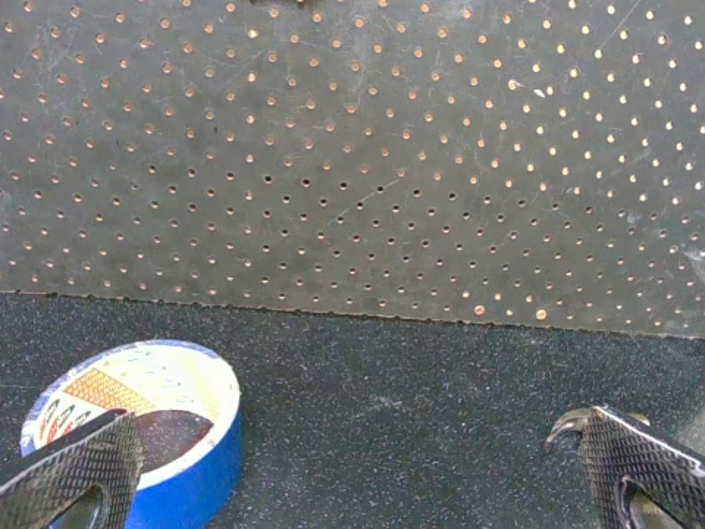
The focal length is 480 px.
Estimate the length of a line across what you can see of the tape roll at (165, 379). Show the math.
Physical size ≈ 9.5 cm
Edges: (70, 370), (234, 483)
Size in the image = √((234 − 70)² + (483 − 370)²) = 199 px
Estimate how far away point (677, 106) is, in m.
0.305
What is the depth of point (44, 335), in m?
0.319
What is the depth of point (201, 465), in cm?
20.3
